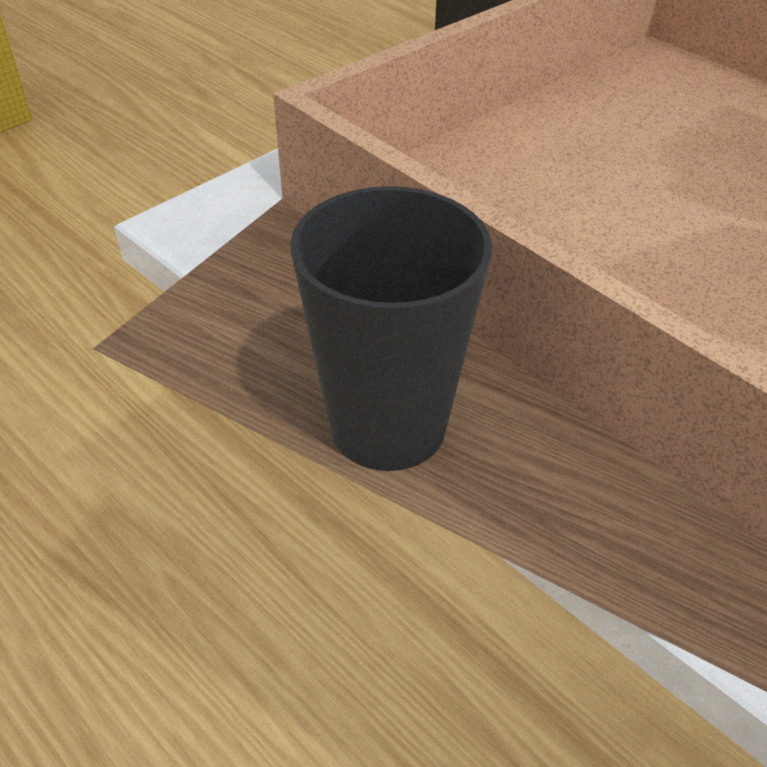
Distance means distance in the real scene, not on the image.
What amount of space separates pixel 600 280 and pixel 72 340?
121.5 cm

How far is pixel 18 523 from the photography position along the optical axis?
1189 millimetres

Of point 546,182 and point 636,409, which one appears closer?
point 636,409

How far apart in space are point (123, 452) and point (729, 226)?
3.160 ft

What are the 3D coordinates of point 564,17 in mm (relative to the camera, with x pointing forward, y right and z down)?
(653, 136, -275)

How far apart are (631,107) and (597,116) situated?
0.031 meters

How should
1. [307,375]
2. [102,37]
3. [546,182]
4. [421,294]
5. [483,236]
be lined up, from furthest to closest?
1. [102,37]
2. [546,182]
3. [307,375]
4. [421,294]
5. [483,236]

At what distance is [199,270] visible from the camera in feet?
1.719

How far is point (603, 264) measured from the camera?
52.6cm

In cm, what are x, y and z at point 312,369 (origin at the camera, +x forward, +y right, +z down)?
(46.5, -3.8, -0.8)

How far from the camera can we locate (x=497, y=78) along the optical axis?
2.097ft

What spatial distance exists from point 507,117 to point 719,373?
348 millimetres

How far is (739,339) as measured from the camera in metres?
0.480

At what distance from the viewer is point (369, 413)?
1.256 feet

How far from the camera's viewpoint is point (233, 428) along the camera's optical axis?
4.308ft

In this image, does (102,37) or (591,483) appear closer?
(591,483)

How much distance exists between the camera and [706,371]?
0.369m
